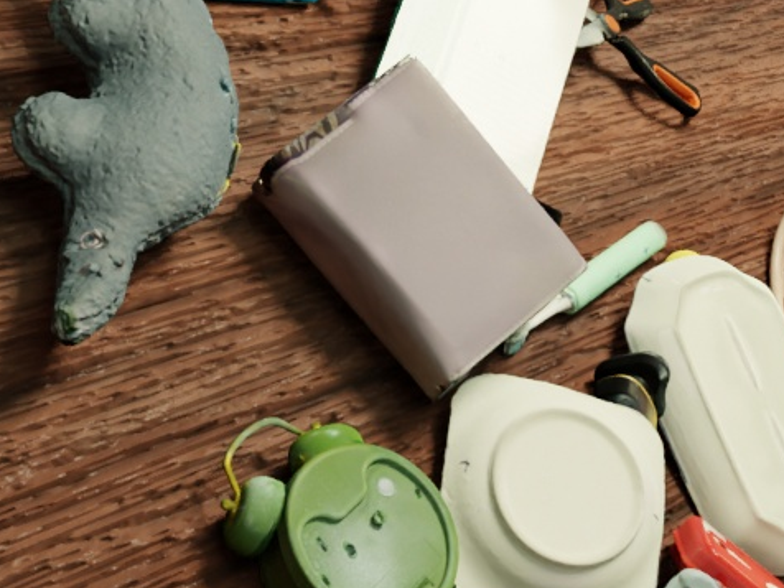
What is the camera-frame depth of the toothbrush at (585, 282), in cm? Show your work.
Edge pixels: (501, 347), (663, 227)
Actual size across the line of sight ~ 15.8 cm
Size in the image = sqrt((663 - 501)**2 + (347 - 227)**2) = 202 px
Focal length ~ 1510 px
Distance = focal length * actual size / size in the image = 1510 * 15.8 / 202 = 118.1 cm
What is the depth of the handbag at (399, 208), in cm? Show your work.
Edge pixels: (324, 117), (509, 337)
Actual size across the line of sight ~ 19.9 cm
Size in the image = sqrt((509 - 324)**2 + (337 - 117)**2) = 287 px
Distance = focal length * actual size / size in the image = 1510 * 19.9 / 287 = 104.7 cm
